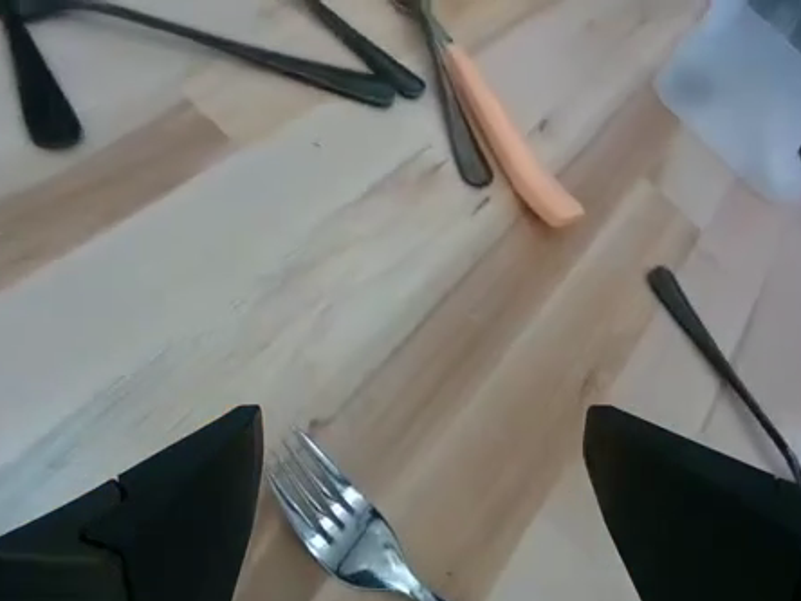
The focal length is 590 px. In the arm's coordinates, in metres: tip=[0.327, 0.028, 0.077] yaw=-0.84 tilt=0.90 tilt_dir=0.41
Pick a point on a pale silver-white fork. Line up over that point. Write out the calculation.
Pale silver-white fork: pixel (350, 538)
Going straight down, the gripper lands at: (310, 512)
Error right in the picture ≈ 0.014 m
Error up in the picture ≈ -0.007 m
Picture right, in the arm's axes = (cos(yaw), sin(yaw)) = (cos(-0.84), sin(-0.84)) = (0.667, -0.745)
Picture up, in the arm's axes = (-sin(yaw), cos(yaw)) = (0.745, 0.667)
Move = error right × picture right + error up × picture up = 0.014 × (0.667, -0.745) + (-0.007) × (0.745, 0.667) = (0.004, -0.015) m
New position = tip + move = (0.327, 0.028) + (0.004, -0.015) = (0.331, 0.013) m
Distance to move = √(0.004² + (-0.015)²) = 0.016 m
Already lined up (within 0.02 m)? 0.016 < 0.02, so yes
